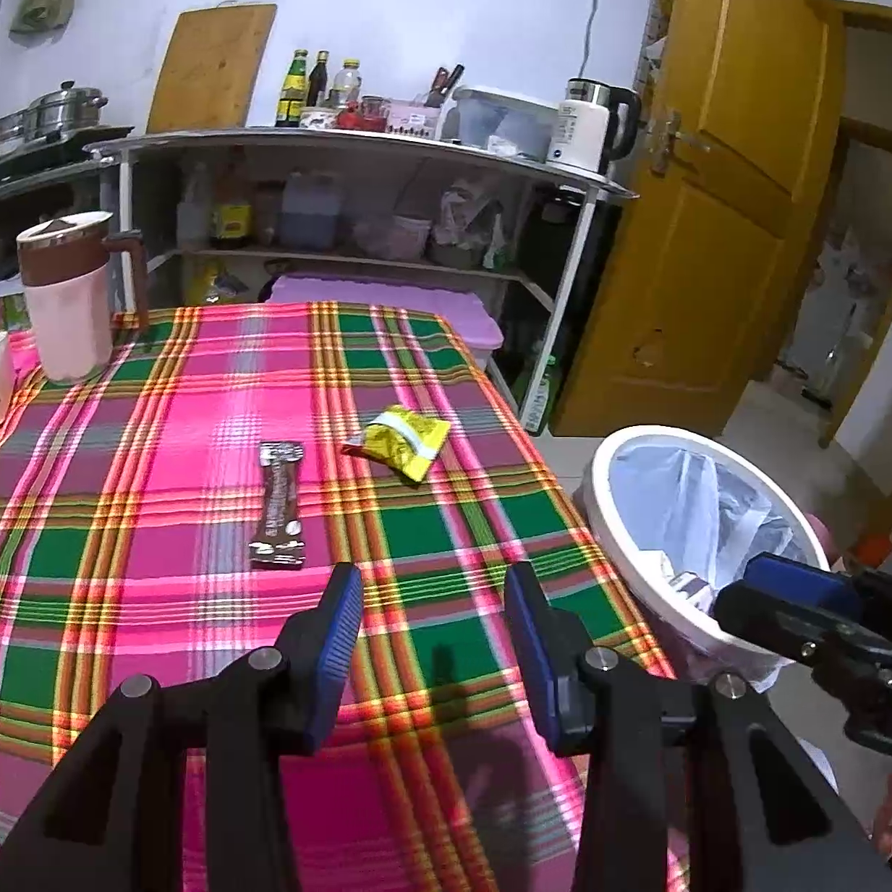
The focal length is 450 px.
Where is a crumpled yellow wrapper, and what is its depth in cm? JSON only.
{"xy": [401, 442], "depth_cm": 26.8}
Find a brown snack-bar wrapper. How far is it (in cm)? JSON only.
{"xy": [278, 506], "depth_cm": 22.7}
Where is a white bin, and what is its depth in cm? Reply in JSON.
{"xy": [616, 524], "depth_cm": 26.6}
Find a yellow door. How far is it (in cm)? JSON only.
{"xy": [710, 241], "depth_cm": 95.6}
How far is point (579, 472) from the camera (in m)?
1.18
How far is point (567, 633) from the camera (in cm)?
8.6
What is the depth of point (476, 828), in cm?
12.6
